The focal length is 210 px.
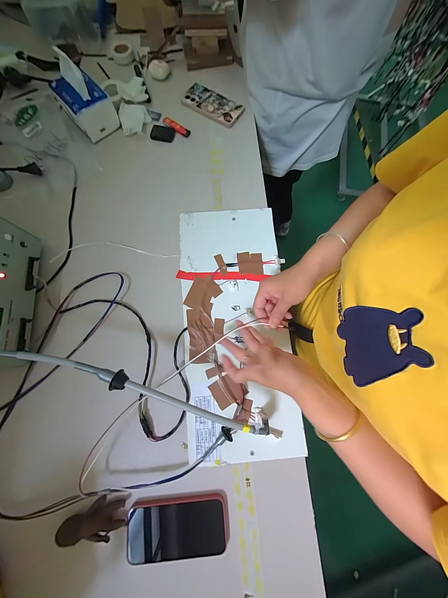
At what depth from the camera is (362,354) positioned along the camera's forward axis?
0.20 meters

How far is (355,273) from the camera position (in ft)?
0.74

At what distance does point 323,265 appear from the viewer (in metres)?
0.34

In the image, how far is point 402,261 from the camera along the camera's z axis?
0.606 feet

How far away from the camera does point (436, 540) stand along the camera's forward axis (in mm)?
193

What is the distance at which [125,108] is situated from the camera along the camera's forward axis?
0.54m

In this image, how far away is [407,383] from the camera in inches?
6.57

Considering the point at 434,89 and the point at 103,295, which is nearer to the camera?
the point at 103,295

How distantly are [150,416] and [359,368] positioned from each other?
36.9cm

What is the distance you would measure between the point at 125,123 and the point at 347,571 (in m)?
2.19

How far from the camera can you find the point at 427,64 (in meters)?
1.16

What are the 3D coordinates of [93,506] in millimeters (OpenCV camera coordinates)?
(-220, 349, 360)

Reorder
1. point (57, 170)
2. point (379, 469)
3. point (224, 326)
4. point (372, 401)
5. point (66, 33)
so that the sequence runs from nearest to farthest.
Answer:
1. point (372, 401)
2. point (379, 469)
3. point (224, 326)
4. point (57, 170)
5. point (66, 33)

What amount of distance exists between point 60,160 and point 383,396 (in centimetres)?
78.0

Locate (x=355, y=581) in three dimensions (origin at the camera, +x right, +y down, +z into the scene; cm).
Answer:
(68.7, 147.8, 111.8)

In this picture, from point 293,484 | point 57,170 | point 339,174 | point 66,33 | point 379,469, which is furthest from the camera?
point 339,174

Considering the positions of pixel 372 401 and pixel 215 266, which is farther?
pixel 215 266

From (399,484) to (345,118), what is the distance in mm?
791

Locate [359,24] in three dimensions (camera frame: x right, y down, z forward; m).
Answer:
(0.257, -0.520, 0.405)

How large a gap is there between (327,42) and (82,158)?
588 millimetres

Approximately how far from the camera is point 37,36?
612 mm

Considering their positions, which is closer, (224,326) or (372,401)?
(372,401)

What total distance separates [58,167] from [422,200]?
72.4 cm
